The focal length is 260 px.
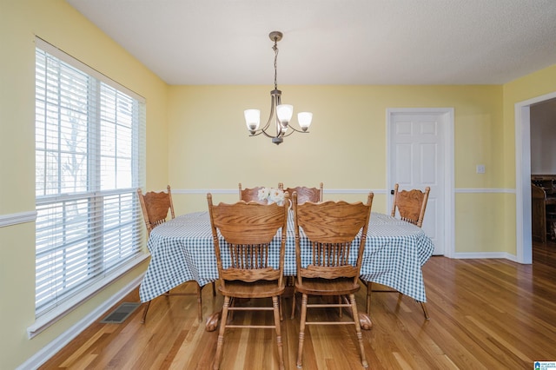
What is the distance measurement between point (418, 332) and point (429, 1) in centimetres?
234

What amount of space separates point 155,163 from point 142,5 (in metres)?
1.76

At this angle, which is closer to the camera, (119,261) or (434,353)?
(434,353)

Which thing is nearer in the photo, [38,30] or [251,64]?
[38,30]

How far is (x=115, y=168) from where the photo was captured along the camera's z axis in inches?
98.2

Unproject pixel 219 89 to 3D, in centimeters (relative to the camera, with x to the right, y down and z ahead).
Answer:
(-79, -128, 353)

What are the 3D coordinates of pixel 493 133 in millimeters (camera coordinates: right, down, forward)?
(2940, -707, 3576)

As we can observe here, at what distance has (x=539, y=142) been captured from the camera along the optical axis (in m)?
5.01

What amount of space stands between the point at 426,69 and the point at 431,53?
42cm

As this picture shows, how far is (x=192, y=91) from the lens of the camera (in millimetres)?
3533

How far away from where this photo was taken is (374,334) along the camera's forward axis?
71.8 inches

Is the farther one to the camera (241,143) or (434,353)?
(241,143)

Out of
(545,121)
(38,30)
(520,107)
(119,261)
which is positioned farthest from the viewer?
(545,121)

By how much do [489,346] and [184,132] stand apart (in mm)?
3671

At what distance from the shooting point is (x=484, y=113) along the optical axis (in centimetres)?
357

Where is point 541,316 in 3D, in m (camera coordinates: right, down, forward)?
(2.05, 1.02, 2.04)

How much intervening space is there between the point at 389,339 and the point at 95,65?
3062 mm

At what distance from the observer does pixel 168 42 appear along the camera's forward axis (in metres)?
2.41

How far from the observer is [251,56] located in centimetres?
265

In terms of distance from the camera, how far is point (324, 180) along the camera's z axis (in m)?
3.57

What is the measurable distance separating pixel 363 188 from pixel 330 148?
2.33 feet

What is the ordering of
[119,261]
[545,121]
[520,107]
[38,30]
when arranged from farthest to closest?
[545,121] > [520,107] > [119,261] > [38,30]

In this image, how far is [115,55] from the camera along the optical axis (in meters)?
2.40
